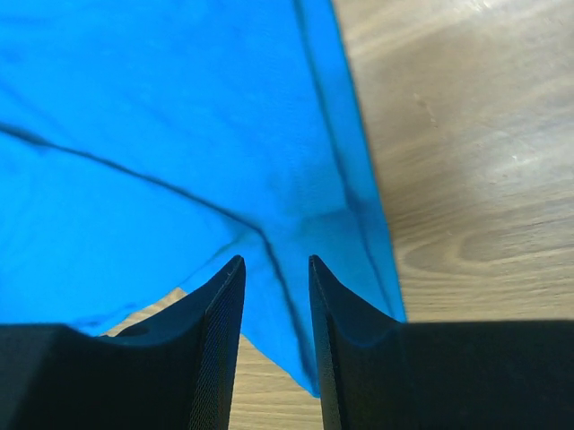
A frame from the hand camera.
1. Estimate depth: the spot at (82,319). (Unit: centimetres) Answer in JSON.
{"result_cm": 29.5}
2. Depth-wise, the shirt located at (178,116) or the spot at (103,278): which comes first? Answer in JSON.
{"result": "shirt located at (178,116)"}
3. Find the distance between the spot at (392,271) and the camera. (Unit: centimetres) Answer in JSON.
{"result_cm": 16.7}
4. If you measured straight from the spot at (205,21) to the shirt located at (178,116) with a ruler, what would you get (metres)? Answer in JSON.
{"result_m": 0.047}
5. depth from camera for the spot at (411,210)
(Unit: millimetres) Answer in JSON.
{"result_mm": 152}
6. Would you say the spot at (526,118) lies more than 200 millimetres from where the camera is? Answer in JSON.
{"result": false}
